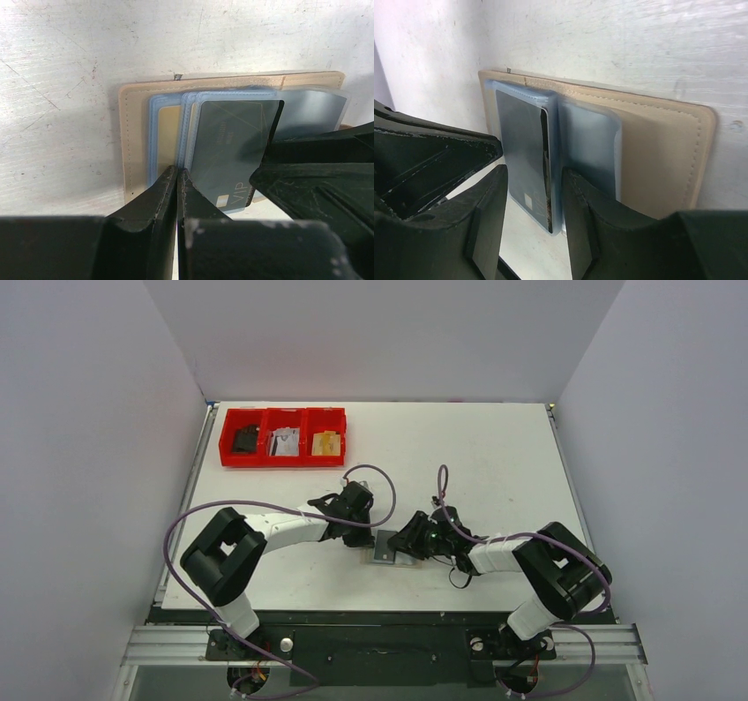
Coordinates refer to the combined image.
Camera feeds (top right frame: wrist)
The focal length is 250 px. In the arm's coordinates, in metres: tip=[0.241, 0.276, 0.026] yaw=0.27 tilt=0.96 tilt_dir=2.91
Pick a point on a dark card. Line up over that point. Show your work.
Dark card: pixel (524, 146)
Going straight down, the gripper lands at: (542, 166)
Gap right in the picture ≈ -0.019 m
Gap up in the picture ≈ 0.005 m
Picture right, in the arm's axes = (cos(yaw), sin(yaw)) = (cos(0.27), sin(0.27)) = (0.964, 0.267)
Picture up, in the arm's axes = (-sin(yaw), cos(yaw)) = (-0.267, 0.964)
Move = gap right * picture right + gap up * picture up = -0.019 * (0.964, 0.267) + 0.005 * (-0.267, 0.964) = (-0.020, 0.000) m
Target = tip + move = (0.241, 0.276) + (-0.020, 0.000) = (0.221, 0.276) m
Distance to move = sqrt((-0.020)^2 + 0.000^2) = 0.02000 m
Lined up to begin with (within 0.02 m)? 0.02000 >= 0.02, so no
